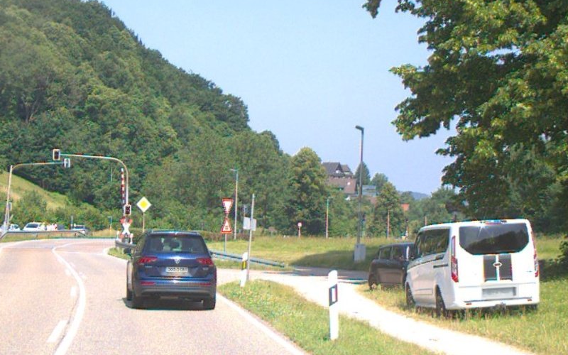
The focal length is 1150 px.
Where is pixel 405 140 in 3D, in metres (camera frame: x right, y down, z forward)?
(3.91, -1.12, 37.82)

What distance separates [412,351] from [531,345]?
3.22 meters

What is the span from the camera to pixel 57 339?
17522 millimetres

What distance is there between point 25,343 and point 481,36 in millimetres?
22287

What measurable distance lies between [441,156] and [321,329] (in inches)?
855

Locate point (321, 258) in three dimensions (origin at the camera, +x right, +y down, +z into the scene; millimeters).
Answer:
(1788, 3748, 55550)

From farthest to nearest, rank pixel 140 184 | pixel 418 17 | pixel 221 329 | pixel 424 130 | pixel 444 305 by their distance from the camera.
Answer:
pixel 140 184 → pixel 424 130 → pixel 418 17 → pixel 444 305 → pixel 221 329

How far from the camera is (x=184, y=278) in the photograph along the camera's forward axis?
2329 centimetres

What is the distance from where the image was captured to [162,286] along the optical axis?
914 inches

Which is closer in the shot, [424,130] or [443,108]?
[443,108]

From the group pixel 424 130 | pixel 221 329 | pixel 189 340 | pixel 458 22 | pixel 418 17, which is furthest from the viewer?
pixel 424 130

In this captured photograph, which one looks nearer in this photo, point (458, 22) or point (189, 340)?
point (189, 340)

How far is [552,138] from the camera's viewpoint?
123ft

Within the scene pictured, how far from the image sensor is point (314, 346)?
16248 mm

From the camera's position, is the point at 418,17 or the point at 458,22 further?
the point at 418,17

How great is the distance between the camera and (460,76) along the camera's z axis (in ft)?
117

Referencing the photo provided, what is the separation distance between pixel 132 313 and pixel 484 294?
23.3ft

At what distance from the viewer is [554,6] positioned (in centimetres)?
3562

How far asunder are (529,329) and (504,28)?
731 inches

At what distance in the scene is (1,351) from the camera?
15516 mm

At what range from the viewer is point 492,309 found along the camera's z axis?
2314 centimetres

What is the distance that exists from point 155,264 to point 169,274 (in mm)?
378

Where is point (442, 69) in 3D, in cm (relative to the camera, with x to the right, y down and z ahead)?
(494, -319, 3661)
